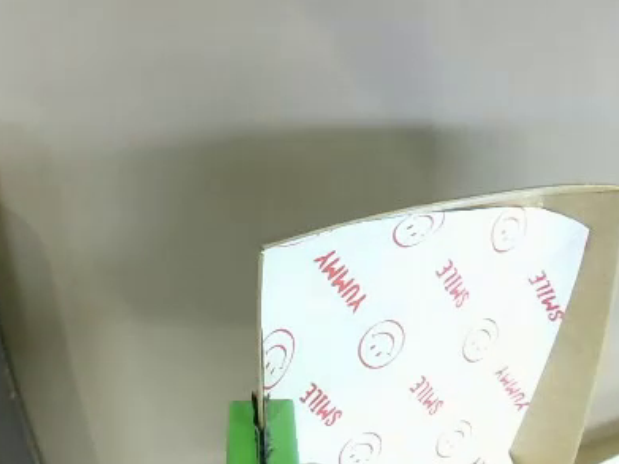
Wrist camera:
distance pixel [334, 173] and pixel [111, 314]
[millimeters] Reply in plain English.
The distance from pixel [334, 173] to pixel [111, 314] is 118 millimeters.

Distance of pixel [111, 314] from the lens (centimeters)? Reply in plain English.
The z-distance from the camera to pixel [111, 314] is 24.5 centimeters.

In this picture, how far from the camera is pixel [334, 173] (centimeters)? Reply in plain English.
Looking through the camera, pixel [334, 173] is about 25.0 centimeters away.

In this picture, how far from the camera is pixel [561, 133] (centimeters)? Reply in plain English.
Pixel [561, 133] has a depth from the camera of 26.8 centimeters.

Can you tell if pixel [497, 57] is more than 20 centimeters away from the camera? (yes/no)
Yes.

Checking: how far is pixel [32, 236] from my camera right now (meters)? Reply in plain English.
The range from the camera to pixel [32, 236] is 0.230 meters.

